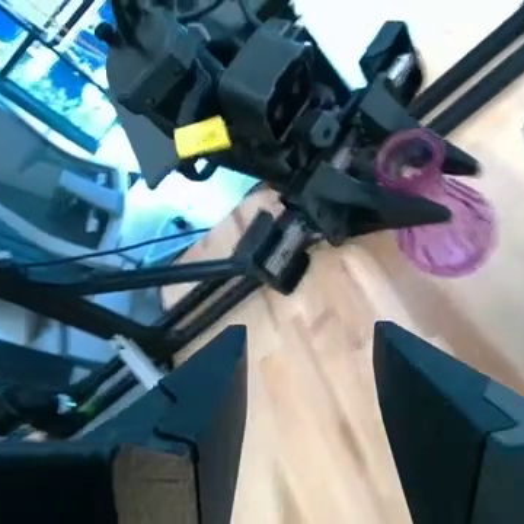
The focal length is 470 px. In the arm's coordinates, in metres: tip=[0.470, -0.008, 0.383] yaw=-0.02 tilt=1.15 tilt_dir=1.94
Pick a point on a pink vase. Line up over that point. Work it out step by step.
Pink vase: at (447, 248)
Where the gripper would land: right of the image
Offset right in the image ≈ -0.002 m
Offset up in the image ≈ 0.119 m
Image right, in the arm's axes = (cos(yaw), sin(yaw)) = (cos(-0.02), sin(-0.02)) = (1.000, -0.020)
Image up, in the arm's axes = (-sin(yaw), cos(yaw)) = (0.020, 1.000)
Move = offset right × image right + offset up × image up = -0.002 × (1.000, -0.020) + 0.119 × (0.020, 1.000) = (0.000, 0.119) m
New position = tip + move = (0.470, -0.008) + (0.000, 0.119) = (0.470, 0.111) m
Length of the move = √(0.000² + 0.119²) = 0.119 m
Lined up already (within 0.02 m)? 0.119 ≥ 0.02, so no
